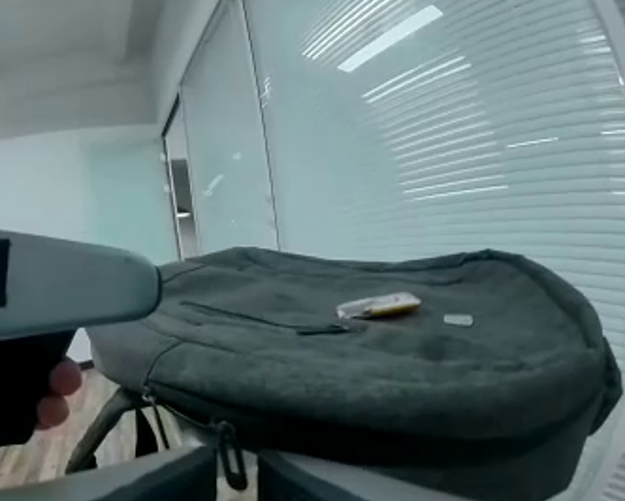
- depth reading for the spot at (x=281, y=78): 106.4 cm
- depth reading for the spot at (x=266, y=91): 114.6 cm
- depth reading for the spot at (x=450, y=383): 10.7 cm
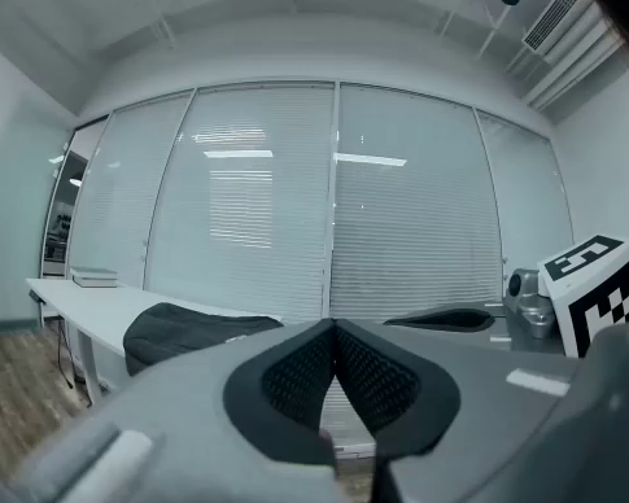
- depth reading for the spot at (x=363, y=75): 107.0 cm
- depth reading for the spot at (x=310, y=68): 109.5 cm
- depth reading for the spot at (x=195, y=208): 105.5 cm
